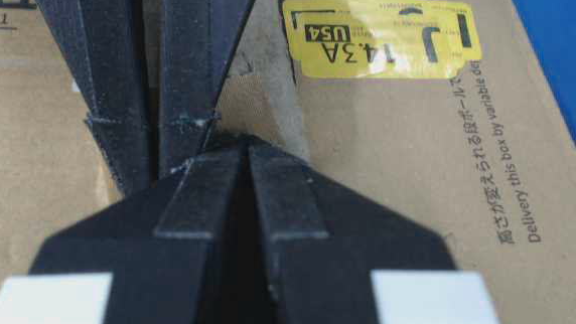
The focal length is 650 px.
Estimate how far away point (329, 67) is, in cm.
18.8
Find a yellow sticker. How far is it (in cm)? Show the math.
Location: (385, 37)
Edges: (286, 34), (477, 36)
Apparent span = √((477 − 286)² + (36 − 34)²) = 191 px
Real span ≈ 6.1 cm
Distance = focal length × real span / apparent span = 650 × 6.1 / 191 = 20.8 cm
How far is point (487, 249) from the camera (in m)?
0.163
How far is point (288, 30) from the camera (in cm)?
19.4
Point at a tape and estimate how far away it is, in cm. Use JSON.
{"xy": [246, 107], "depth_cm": 17.7}
